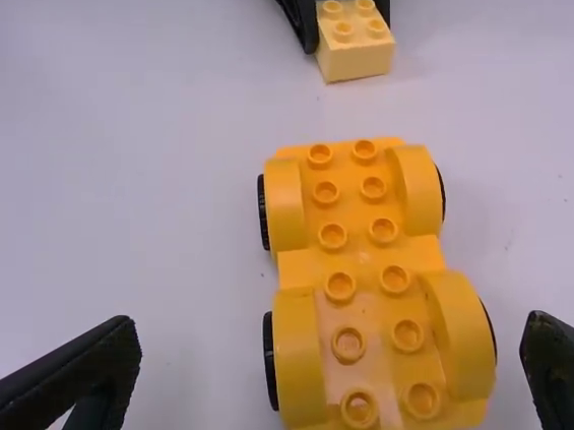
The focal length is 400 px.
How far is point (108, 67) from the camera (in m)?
0.201
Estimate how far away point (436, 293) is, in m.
0.109
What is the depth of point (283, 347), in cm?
9.9
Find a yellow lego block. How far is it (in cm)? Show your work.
Location: (356, 49)
Edges: (319, 42), (390, 32)
Span in the image = √((390 − 319)² + (42 − 32)²) = 72 px
Actual span ≈ 3.4 cm
Depth = focal length × actual span ÷ span in the image = 400 × 3.4 ÷ 72 = 18.9 cm
